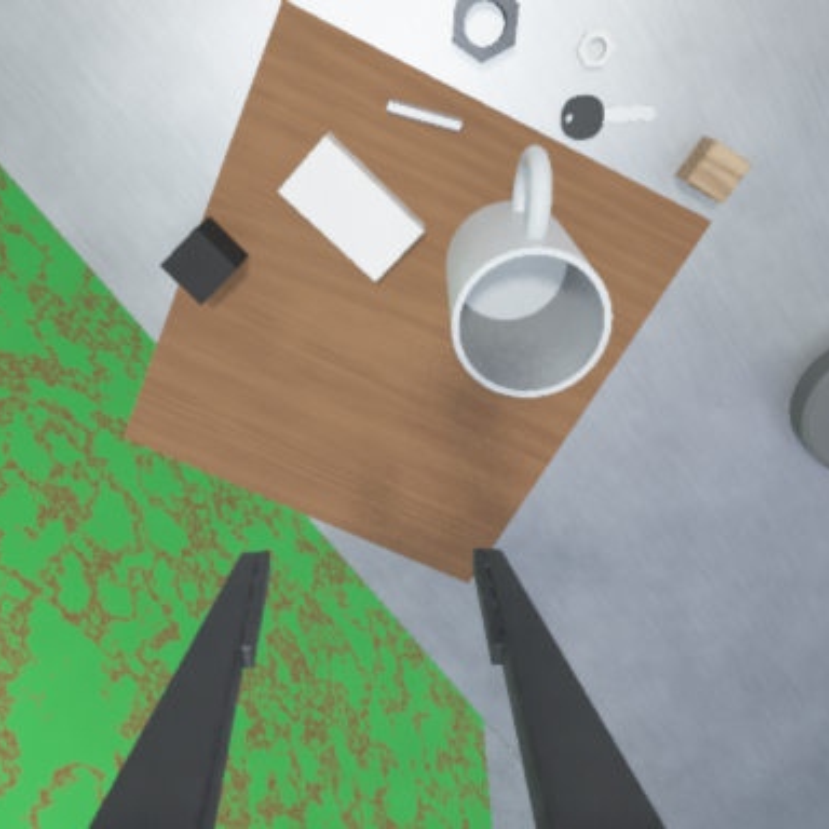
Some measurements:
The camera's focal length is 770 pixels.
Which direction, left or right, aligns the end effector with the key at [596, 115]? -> right
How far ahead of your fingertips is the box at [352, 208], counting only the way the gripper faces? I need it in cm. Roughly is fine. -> 30
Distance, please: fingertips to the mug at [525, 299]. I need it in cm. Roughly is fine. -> 32
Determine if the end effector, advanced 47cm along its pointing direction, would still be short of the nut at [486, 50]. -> no
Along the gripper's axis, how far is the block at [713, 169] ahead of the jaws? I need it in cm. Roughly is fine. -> 28
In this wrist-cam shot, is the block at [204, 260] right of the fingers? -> no
